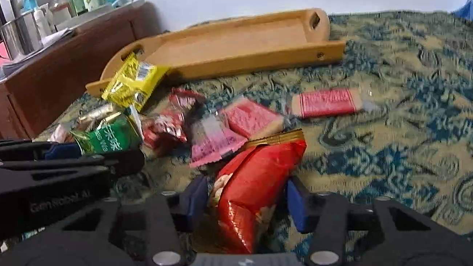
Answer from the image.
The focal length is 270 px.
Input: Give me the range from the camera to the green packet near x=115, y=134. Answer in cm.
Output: 17.9 cm
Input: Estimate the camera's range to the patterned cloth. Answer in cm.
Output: 16.5 cm
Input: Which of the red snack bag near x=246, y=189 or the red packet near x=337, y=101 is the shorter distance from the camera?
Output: The red snack bag
